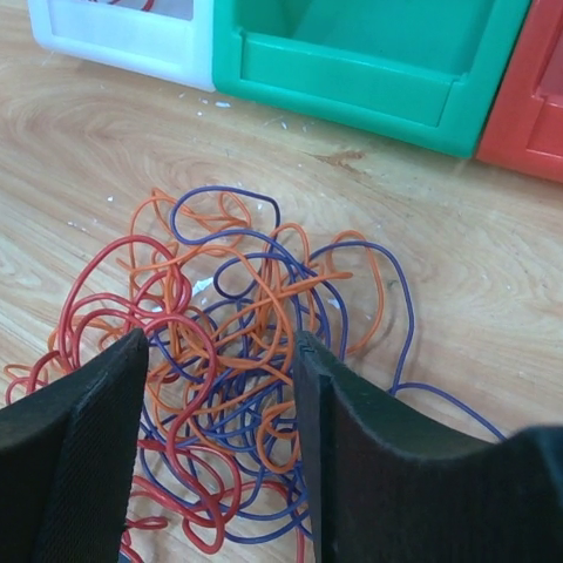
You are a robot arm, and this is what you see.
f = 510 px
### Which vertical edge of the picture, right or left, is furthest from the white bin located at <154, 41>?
Right

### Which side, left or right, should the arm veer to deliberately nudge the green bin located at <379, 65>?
Right

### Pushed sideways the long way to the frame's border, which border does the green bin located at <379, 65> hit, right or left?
Left

